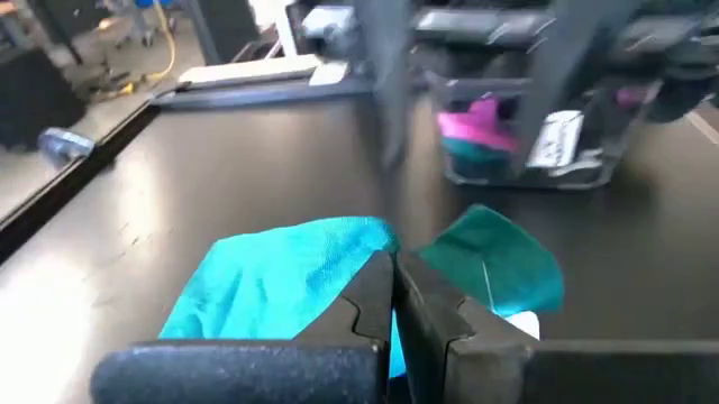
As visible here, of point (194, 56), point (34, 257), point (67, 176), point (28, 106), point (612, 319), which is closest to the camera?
point (612, 319)

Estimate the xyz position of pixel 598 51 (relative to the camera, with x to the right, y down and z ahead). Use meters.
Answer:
(0.097, -0.063, 0.147)

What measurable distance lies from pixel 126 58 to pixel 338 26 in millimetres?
5330

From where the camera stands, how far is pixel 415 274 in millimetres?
87

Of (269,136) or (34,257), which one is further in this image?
(269,136)

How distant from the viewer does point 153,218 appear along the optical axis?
0.392 m

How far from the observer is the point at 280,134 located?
19.09 inches

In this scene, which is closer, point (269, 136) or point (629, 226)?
point (629, 226)

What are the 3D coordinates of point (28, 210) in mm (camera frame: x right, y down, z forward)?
(-391, 6, 422)

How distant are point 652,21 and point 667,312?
178 millimetres

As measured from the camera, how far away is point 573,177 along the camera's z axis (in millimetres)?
314

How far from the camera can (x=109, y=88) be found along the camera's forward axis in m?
3.631

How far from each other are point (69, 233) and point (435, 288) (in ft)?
1.524

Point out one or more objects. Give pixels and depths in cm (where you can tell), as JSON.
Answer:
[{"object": "clear basket", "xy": [527, 157]}, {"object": "magenta towel", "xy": [472, 122], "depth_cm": 29.5}]

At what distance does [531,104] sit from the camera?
0.139 metres

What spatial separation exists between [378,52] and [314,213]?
0.718 feet

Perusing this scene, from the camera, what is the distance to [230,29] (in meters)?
3.264

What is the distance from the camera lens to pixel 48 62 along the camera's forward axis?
3.005 m
